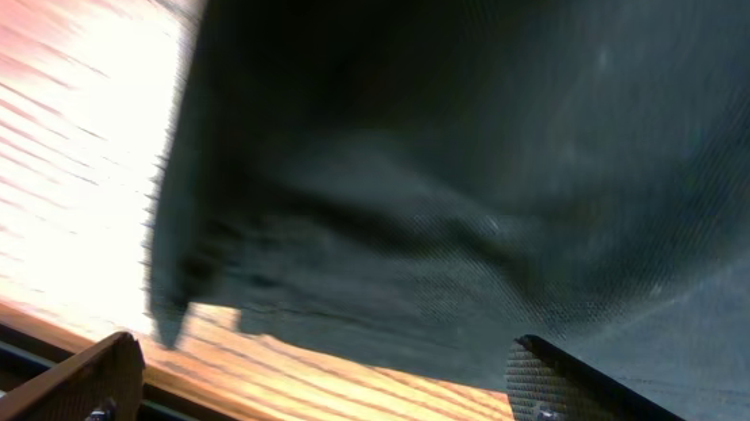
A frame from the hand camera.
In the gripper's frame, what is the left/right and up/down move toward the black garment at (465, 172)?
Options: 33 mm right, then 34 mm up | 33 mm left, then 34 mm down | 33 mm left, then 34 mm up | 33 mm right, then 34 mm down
33 mm right, then 34 mm up
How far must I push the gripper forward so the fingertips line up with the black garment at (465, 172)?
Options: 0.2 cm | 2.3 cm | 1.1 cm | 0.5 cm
2.3 cm
